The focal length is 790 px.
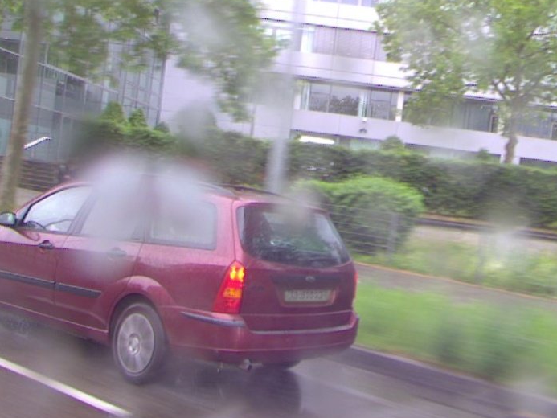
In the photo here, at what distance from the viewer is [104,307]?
632cm

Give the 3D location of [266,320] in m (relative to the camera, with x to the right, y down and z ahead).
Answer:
(-0.07, 0.73, 5.43)

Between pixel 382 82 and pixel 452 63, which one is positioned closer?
pixel 452 63

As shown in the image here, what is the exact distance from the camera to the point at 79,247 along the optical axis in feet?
21.8

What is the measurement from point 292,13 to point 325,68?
4816 centimetres

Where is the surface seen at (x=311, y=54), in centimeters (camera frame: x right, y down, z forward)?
(250, -1079, 5770)

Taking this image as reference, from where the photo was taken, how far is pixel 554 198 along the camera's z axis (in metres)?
25.4

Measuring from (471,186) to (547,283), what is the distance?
936 cm

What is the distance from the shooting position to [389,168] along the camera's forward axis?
26.1m

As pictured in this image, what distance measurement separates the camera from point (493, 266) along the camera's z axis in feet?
59.4

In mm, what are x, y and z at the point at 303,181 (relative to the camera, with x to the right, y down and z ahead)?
(752, -781, 22964)

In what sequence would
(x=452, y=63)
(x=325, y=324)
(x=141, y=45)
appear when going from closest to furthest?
(x=325, y=324)
(x=141, y=45)
(x=452, y=63)

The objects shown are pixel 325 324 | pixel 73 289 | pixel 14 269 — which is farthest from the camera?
pixel 14 269

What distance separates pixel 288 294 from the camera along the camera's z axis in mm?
5475

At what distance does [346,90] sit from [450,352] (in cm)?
5284

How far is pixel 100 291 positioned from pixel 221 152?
67.3 feet

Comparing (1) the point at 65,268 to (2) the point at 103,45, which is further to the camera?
(2) the point at 103,45

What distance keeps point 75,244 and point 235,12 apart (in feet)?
29.5

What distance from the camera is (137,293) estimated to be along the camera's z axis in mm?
6085

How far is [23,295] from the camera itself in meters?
7.10

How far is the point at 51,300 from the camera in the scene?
6.89 m

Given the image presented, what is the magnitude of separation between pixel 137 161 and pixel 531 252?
14.8 metres

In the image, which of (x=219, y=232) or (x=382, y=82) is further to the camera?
(x=382, y=82)
